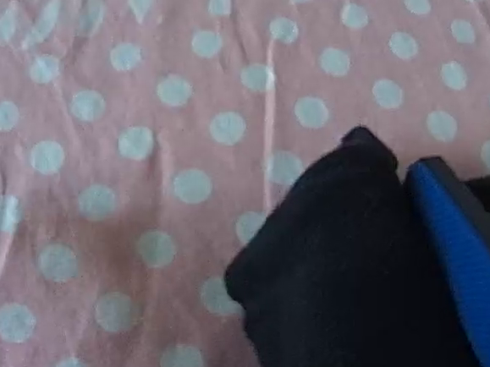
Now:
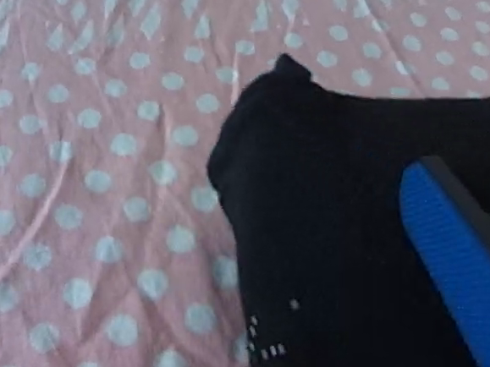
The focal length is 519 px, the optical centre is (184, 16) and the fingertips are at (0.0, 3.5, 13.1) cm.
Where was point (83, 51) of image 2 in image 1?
[43, 43]
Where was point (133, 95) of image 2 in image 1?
[113, 117]
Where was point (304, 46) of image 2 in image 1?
[370, 24]
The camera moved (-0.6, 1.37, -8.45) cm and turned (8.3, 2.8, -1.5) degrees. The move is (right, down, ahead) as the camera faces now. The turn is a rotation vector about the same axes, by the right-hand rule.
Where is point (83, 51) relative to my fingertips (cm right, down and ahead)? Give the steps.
Match in image 1: (43, 43)
Lens distortion: small
With the camera's turn undone = (43, 43) rotated by (-8.3, -2.8, 1.5) degrees = (11, 116)
Parallax in x = 11 − 83 = -72 px
Pixels from centre = 11 − 184 = -173 px
Depth = (focal length × move right − pixels from centre × move ahead) ÷ parallax = (519 × (-0.6) − (-173) × (-8.45)) ÷ (-72) = (-311.4 − 1461.85) ÷ (-72) = -1773.25 ÷ (-72) = 24.6 cm
Right of the camera = (x − centre x) × depth ÷ focal length = (83 − 184) × 24.6 ÷ 519 = -4.8 cm
Down from the camera = (y − centre y) × depth ÷ focal length = (51 − 16) × 24.6 ÷ 519 = 1.7 cm
From the fingertips = (right, down, depth) − fingertips = (-4.8, 1.7, 24.6) − (0.0, 3.5, 13.1) = (-4.8, -1.8, 11.5) cm
Between the fingers? no
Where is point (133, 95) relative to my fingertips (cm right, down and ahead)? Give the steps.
Match in image 1: (113, 117)
Lens distortion: small
With the camera's turn undone = (113, 117) rotated by (-8.3, -2.8, 1.5) degrees = (80, 197)
Parallax in y = 197 − 95 = 102 px
Pixels from centre = 197 − 16 = 181 px
Depth = (focal length × move down − pixels from centre × move ahead) ÷ parallax = (519 × 1.37 − 181 × (-8.45)) ÷ 102 = (711.03 − (-1529.45)) ÷ 102 = 2240.48 ÷ 102 = 22.0 cm
Right of the camera = (x − centre x) × depth ÷ focal length = (133 − 184) × 22.0 ÷ 519 = -2.2 cm
Down from the camera = (y − centre y) × depth ÷ focal length = (95 − 16) × 22.0 ÷ 519 = 3.3 cm
From the fingertips = (right, down, depth) − fingertips = (-2.2, 3.3, 22.0) − (0.0, 3.5, 13.1) = (-2.2, -0.2, 8.9) cm
Between the fingers? no
